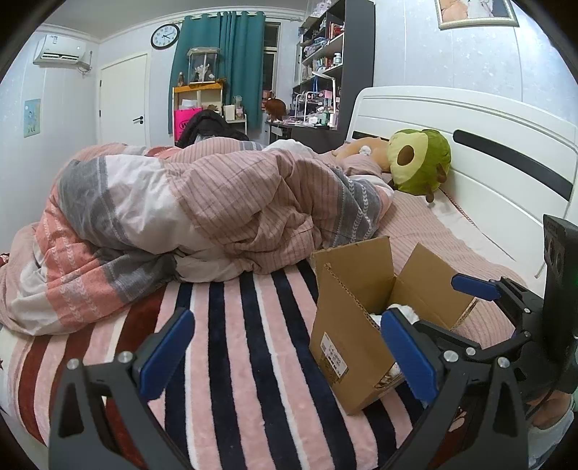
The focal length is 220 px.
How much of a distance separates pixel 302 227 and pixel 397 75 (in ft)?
4.286

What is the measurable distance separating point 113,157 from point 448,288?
2.264ft

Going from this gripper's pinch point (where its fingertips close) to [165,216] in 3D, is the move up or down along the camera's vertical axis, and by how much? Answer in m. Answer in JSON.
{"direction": "up", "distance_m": 0.085}

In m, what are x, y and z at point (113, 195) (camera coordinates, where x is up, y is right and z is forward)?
(0.098, -0.350, 0.333)

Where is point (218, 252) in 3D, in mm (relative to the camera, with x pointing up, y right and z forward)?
(-18, -151, 460)

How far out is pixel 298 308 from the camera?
41.1 cm

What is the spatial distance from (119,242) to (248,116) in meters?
2.615

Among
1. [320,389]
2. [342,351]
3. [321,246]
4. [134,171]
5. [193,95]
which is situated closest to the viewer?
[342,351]

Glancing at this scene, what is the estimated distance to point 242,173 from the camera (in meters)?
0.396

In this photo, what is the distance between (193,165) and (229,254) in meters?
0.206

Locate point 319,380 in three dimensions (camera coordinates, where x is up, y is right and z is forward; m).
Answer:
(-0.203, 0.047, 0.284)

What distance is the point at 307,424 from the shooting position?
22.3 centimetres

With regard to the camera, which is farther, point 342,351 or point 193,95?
point 193,95

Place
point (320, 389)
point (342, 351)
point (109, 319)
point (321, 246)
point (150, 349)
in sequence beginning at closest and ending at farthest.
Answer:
point (150, 349), point (342, 351), point (320, 389), point (109, 319), point (321, 246)

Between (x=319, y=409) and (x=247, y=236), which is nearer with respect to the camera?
(x=319, y=409)

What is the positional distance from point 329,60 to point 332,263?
2061 mm

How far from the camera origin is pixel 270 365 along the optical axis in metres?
0.305

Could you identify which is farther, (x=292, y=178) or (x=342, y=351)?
(x=292, y=178)

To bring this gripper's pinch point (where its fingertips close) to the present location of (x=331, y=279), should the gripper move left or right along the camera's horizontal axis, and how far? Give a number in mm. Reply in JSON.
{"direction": "right", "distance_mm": 46}

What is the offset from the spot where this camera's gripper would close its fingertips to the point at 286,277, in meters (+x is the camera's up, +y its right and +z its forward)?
(-0.039, -0.003, 0.359)

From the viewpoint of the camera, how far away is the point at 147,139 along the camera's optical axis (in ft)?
7.656

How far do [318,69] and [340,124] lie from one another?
3.061 feet

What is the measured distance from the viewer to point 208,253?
450mm

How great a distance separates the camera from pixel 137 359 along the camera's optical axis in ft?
0.214

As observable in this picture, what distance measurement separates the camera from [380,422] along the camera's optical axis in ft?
0.713

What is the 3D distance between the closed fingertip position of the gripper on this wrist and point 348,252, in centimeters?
18.8

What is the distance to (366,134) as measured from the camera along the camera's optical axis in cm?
118.0
